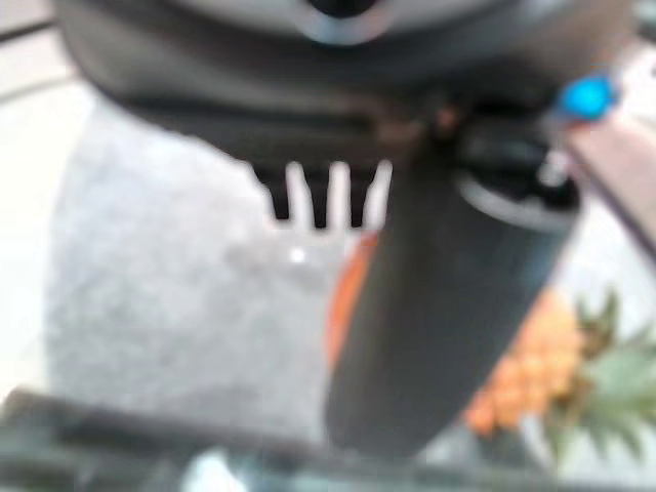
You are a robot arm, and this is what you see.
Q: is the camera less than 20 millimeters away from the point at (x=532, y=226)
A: no
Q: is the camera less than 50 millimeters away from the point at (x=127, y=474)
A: no
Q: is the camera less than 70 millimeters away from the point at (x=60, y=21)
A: yes
